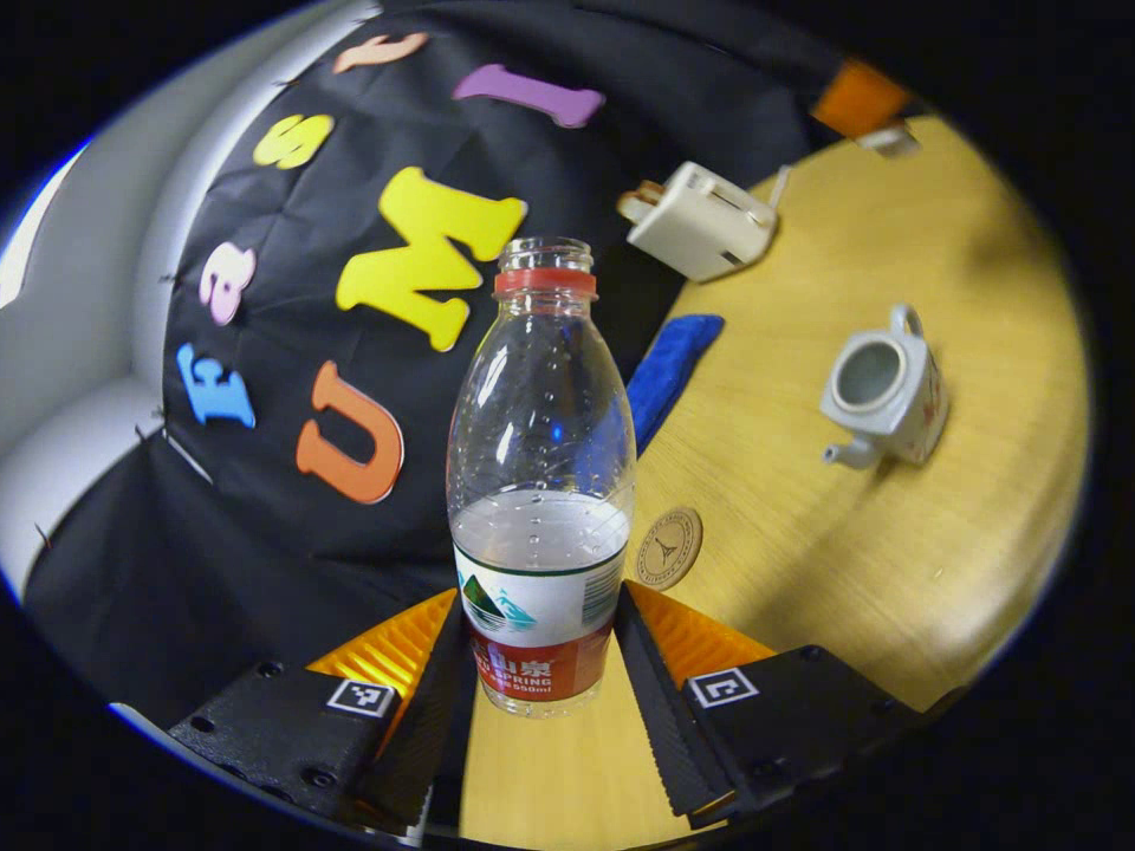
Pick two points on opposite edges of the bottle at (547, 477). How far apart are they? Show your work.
Actual size ≈ 5.2 cm
Edges: (447, 477), (633, 477)
Apparent size = 633 - 447 = 186 px
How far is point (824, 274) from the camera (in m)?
0.267
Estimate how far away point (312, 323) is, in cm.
64.8
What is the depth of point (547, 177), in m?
0.502
